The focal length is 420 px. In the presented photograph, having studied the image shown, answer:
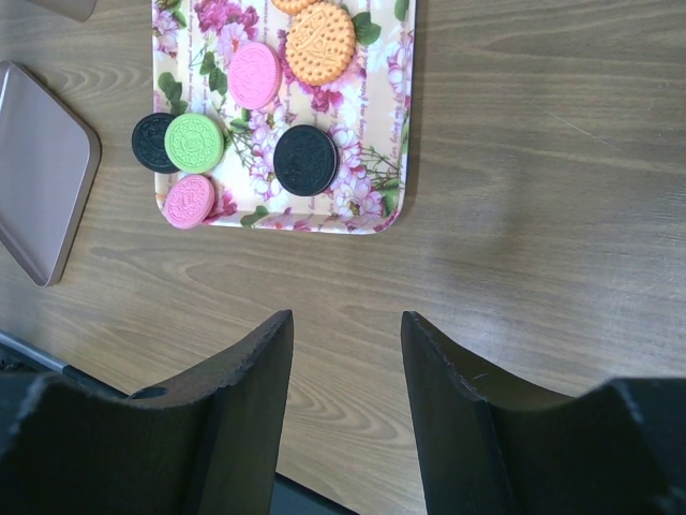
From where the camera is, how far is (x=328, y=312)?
11.70 inches

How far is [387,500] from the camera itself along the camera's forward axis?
29.1 centimetres

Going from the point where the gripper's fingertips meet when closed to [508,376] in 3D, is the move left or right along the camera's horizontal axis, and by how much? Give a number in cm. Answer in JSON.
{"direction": "right", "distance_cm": 3.5}

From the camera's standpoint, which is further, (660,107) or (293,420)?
(293,420)

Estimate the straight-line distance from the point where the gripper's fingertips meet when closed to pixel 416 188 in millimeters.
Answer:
133

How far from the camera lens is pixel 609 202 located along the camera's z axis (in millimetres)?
213

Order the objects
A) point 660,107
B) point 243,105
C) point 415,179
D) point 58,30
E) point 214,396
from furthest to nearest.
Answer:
point 58,30
point 243,105
point 415,179
point 660,107
point 214,396

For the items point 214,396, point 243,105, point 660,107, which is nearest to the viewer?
point 214,396

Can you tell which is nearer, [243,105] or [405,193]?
[405,193]

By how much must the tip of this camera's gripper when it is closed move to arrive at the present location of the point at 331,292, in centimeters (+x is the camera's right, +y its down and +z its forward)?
(-1.0, 0.5, 14.5)

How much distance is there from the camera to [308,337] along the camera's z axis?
1.008 ft

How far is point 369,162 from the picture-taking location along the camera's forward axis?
0.879 feet

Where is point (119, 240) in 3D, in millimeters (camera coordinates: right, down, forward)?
(-218, -19, 397)

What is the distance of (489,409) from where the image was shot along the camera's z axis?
61 millimetres

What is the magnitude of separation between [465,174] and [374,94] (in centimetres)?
7.6

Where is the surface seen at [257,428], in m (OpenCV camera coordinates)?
(-0.021, 0.039, 0.096)

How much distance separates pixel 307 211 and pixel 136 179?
0.19m

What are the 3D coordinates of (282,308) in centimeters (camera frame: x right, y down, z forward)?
(-4.9, 3.6, 31.6)

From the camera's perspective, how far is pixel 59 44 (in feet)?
1.34

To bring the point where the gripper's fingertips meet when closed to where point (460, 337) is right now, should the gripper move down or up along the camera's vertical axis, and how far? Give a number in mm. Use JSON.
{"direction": "down", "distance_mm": 30}

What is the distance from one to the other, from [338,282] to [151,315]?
20.2cm

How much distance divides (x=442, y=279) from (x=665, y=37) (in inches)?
6.35

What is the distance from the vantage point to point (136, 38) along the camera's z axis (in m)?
0.36

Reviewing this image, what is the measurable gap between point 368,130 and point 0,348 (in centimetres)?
53.6

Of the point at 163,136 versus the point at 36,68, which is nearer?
the point at 163,136

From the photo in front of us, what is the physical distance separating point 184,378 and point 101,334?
405mm

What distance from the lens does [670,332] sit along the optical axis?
20.7 cm
